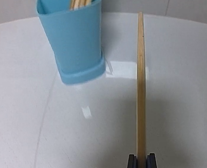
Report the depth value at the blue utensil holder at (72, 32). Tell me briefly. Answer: The camera sees the blue utensil holder at (72, 32) at a depth of 0.211 m.
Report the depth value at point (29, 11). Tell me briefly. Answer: The camera sees point (29, 11) at a depth of 0.408 m.
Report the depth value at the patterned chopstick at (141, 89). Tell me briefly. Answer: The camera sees the patterned chopstick at (141, 89) at a depth of 0.132 m.
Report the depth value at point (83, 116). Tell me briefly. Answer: The camera sees point (83, 116) at a depth of 0.257 m.
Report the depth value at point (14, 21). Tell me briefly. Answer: The camera sees point (14, 21) at a depth of 0.430 m.
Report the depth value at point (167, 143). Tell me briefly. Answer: The camera sees point (167, 143) at a depth of 0.223 m.
